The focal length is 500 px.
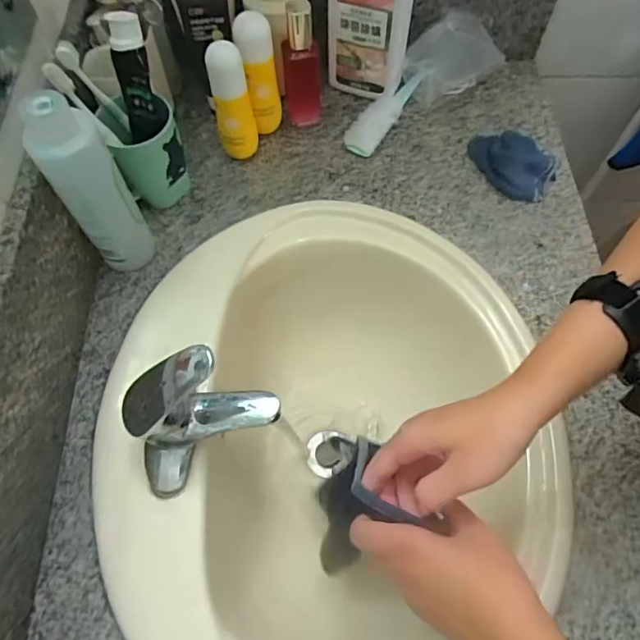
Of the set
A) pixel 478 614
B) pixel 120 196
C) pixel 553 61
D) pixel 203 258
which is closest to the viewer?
pixel 478 614

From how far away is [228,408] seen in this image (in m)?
0.466

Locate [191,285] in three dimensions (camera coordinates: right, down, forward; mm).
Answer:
(-142, -39, 554)

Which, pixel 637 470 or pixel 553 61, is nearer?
pixel 637 470

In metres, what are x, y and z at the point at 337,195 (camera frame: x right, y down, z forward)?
(0.022, -0.156, 0.626)

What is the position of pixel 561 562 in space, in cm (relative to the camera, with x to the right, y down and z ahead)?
(21.5, 21.6, 44.5)

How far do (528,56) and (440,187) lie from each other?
0.276 metres

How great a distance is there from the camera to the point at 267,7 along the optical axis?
58.4 centimetres

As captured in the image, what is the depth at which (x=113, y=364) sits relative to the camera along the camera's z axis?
521 millimetres

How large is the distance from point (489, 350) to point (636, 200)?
646mm

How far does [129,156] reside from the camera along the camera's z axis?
54.0 cm

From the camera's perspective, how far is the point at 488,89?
0.705m

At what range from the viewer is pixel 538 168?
0.616 metres

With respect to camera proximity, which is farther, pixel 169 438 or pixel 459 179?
pixel 459 179

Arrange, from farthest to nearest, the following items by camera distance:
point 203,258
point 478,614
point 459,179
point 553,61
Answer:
point 553,61, point 459,179, point 203,258, point 478,614

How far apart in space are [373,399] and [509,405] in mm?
321

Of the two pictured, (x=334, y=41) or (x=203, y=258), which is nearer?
(x=203, y=258)

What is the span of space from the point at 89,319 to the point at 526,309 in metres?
0.485

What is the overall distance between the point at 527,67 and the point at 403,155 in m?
0.256

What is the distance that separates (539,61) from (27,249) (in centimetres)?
71.9

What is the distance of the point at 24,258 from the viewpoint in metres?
0.429

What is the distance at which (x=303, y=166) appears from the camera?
646mm

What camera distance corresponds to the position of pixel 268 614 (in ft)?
1.538
